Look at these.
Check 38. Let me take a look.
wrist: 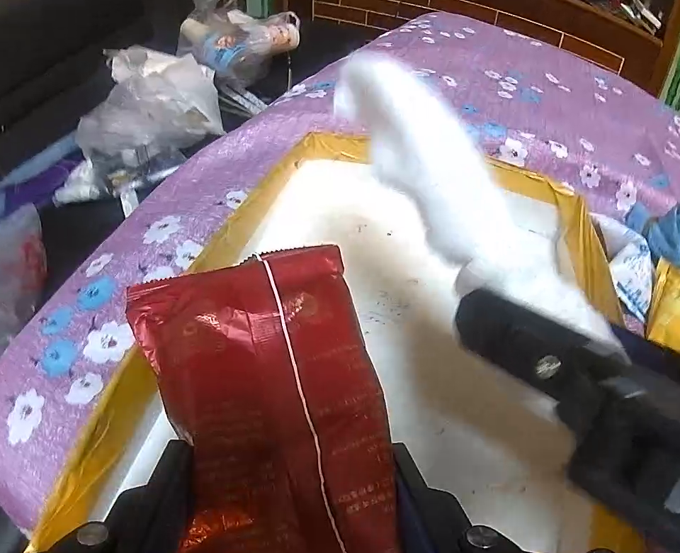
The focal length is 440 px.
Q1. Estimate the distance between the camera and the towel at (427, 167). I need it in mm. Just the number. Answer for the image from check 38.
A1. 126

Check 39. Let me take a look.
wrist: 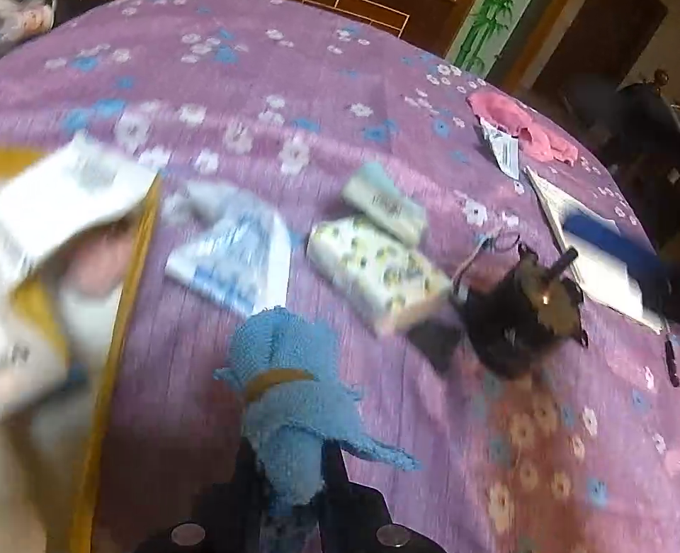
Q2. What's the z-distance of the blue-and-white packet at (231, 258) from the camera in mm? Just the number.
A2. 210

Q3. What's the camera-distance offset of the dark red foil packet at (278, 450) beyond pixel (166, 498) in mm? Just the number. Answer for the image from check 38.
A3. 22

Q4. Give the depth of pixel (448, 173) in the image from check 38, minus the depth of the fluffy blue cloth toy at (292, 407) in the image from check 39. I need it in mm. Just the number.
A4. 20

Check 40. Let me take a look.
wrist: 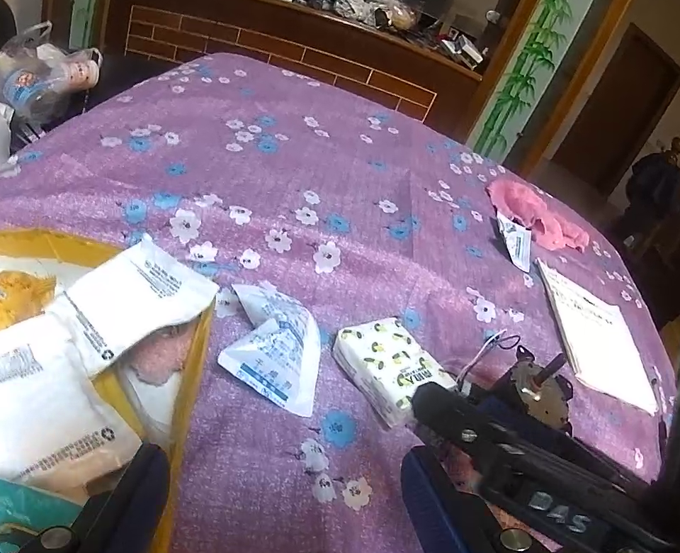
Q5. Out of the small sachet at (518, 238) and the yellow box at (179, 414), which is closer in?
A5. yellow box

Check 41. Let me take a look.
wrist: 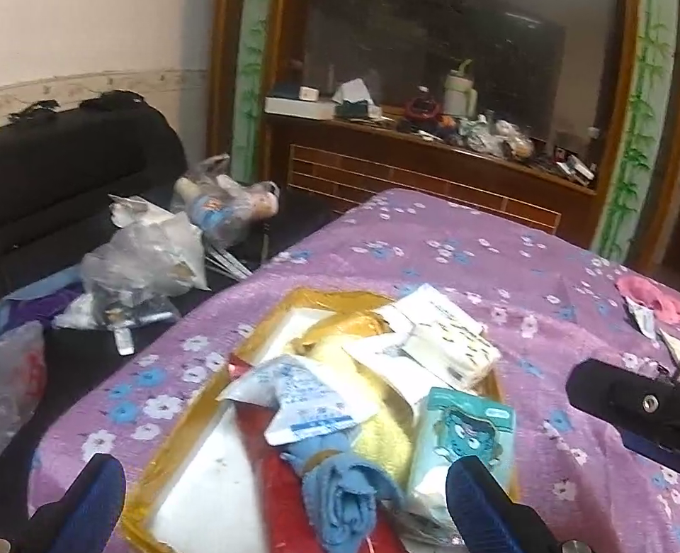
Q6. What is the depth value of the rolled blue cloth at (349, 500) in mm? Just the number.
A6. 176

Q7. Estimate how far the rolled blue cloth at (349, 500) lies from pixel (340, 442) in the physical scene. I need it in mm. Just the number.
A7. 45

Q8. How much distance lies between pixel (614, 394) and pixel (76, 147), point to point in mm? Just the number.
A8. 1340

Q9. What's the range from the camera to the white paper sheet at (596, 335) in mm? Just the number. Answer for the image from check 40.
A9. 479

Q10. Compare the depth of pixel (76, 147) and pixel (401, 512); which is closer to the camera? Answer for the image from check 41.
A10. pixel (401, 512)

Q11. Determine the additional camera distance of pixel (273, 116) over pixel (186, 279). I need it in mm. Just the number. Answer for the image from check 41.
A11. 500

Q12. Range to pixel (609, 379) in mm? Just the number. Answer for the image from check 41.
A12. 128

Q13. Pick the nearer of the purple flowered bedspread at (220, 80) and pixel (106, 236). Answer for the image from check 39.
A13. pixel (106, 236)

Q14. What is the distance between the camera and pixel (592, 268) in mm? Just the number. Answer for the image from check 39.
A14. 411

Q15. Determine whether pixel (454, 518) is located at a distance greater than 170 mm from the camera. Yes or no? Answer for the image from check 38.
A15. no

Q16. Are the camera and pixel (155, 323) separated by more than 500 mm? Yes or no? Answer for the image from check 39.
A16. no

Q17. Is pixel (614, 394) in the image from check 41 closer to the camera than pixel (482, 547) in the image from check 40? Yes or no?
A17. no

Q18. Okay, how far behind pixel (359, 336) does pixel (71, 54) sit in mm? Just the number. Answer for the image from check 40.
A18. 611

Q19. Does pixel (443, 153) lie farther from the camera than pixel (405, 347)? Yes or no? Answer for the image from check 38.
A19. no

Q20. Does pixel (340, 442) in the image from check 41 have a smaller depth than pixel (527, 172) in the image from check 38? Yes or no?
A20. yes

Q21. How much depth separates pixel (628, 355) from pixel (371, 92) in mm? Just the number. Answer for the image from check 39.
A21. 118

